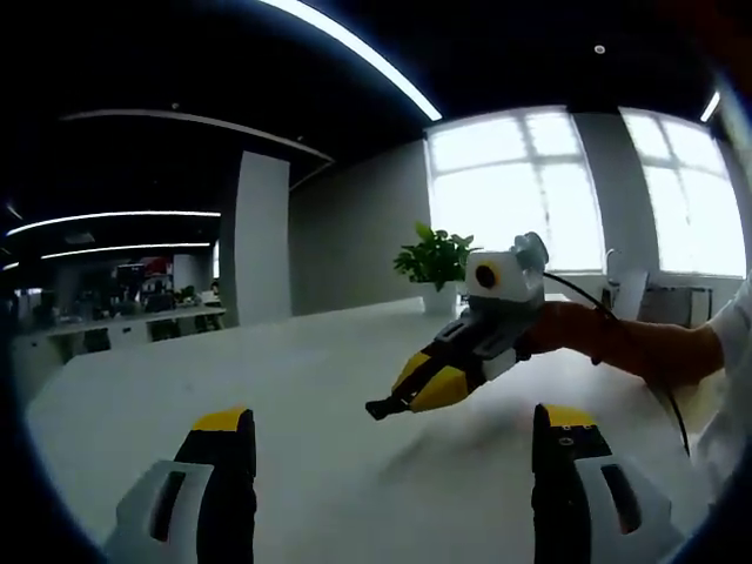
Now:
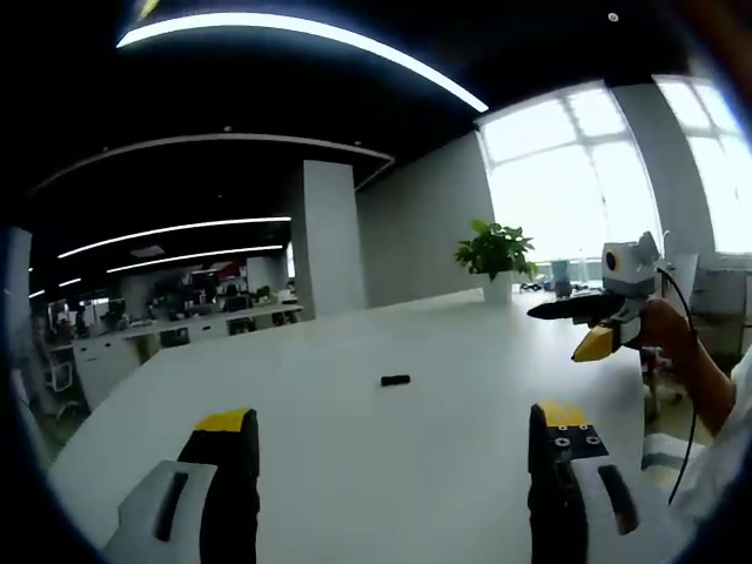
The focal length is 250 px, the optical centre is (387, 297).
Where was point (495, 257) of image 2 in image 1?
[441, 266]
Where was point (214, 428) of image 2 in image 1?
on the gripper
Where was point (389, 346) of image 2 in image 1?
[332, 368]
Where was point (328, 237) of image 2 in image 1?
[257, 237]
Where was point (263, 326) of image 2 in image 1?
[187, 330]
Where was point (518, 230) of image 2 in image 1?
[468, 239]
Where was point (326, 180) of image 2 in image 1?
[262, 175]
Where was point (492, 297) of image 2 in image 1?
[436, 308]
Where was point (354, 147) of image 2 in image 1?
[295, 143]
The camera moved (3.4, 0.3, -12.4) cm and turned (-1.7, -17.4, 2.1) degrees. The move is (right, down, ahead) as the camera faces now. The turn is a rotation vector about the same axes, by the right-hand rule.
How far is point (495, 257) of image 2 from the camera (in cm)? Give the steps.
In image 1: (441, 266)
Lens distortion: too large to triangulate
Depth by eye ≈ 93.1 cm
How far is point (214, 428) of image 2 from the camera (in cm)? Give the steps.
In image 1: it moves with the camera, so can't triangulate
Depth by eye ≈ 7.3 cm
